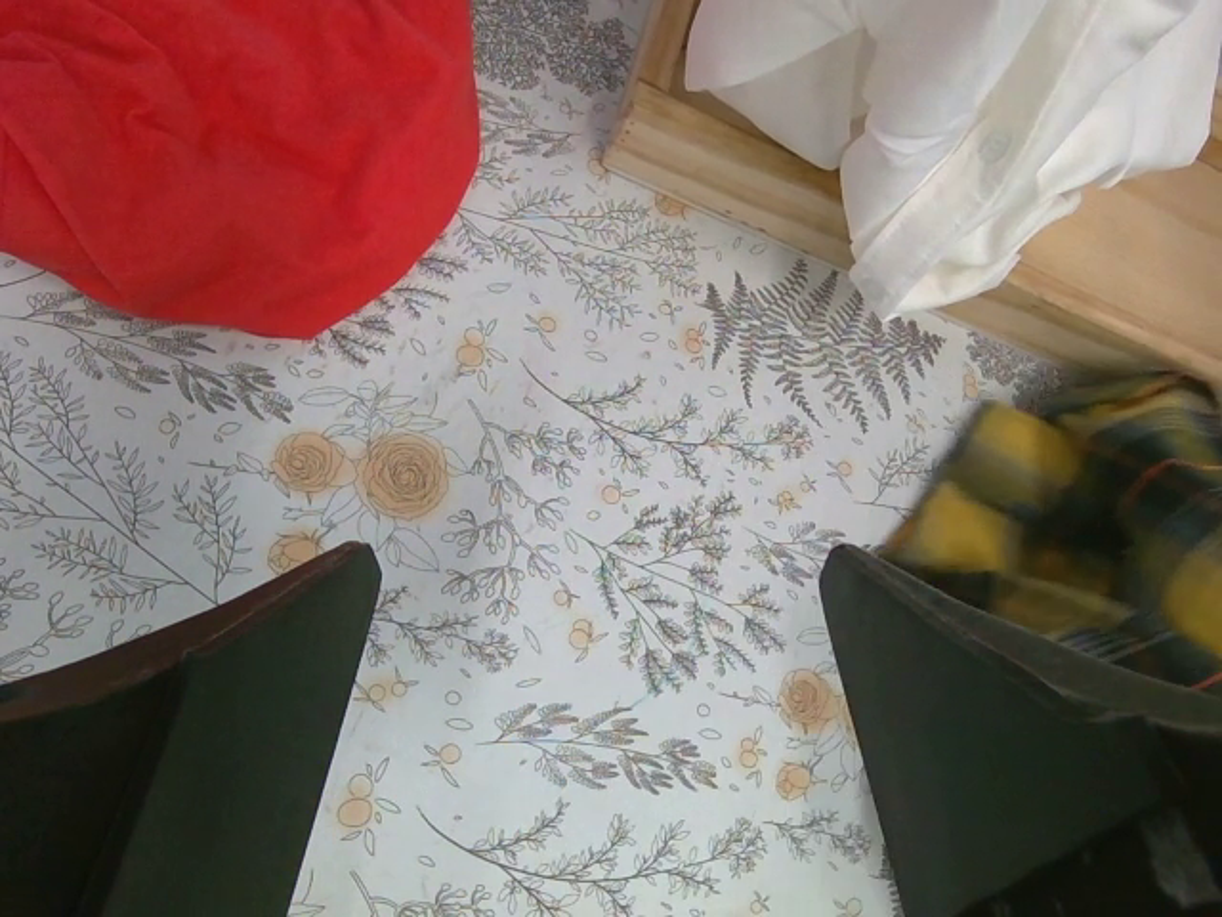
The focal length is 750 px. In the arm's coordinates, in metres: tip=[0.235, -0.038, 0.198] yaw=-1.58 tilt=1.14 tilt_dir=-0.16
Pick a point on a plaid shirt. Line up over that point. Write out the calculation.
Plaid shirt: pixel (1072, 520)
Going straight down, the gripper lands at: (469, 609)
Gap right in the picture ≈ 0.345 m
Gap up in the picture ≈ 0.055 m
Picture right, in the arm's axes = (cos(yaw), sin(yaw)) = (cos(-1.58), sin(-1.58)) = (-0.009, -1.000)
Picture up, in the arm's axes = (-sin(yaw), cos(yaw)) = (1.000, -0.009)
Move = gap right × picture right + gap up × picture up = 0.345 × (-0.009, -1.000) + 0.055 × (1.000, -0.009) = (0.052, -0.345) m
Goal = tip + move = (0.235, -0.038) + (0.052, -0.345) = (0.287, -0.383) m
Length of the move = √(0.052² + (-0.345)²) = 0.349 m
Lined up to begin with (within 0.02 m)? 0.349 ≥ 0.02, so no
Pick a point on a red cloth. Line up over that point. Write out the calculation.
Red cloth: pixel (239, 163)
Going straight down, the gripper lands at: (469, 609)
Gap right in the picture ≈ -0.107 m
Gap up in the picture ≈ 0.177 m
Picture right, in the arm's axes = (cos(yaw), sin(yaw)) = (cos(-1.58), sin(-1.58)) = (-0.009, -1.000)
Picture up, in the arm's axes = (-sin(yaw), cos(yaw)) = (1.000, -0.009)
Move = gap right × picture right + gap up × picture up = -0.107 × (-0.009, -1.000) + 0.177 × (1.000, -0.009) = (0.178, 0.105) m
Goal = tip + move = (0.235, -0.038) + (0.178, 0.105) = (0.413, 0.067) m
Length of the move = √(0.178² + 0.105²) = 0.207 m
Lined up to begin with (within 0.02 m)? 0.207 ≥ 0.02, so no
